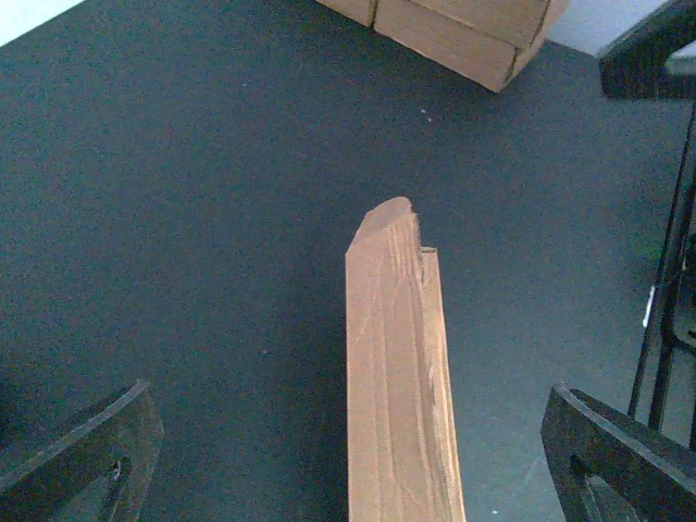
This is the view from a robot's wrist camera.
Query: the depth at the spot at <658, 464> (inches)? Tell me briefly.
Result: Roughly 2.4in.
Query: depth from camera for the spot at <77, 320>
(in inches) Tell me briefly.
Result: Roughly 12.5in from the viewpoint.
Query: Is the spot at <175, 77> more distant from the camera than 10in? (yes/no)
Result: yes
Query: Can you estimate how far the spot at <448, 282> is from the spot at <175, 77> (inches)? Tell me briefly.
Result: roughly 14.4in
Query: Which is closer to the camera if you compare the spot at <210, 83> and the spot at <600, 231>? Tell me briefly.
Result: The spot at <600, 231>, I think.
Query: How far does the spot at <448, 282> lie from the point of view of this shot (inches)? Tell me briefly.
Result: Somewhere near 13.9in.
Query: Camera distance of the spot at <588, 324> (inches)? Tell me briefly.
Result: Approximately 13.4in.
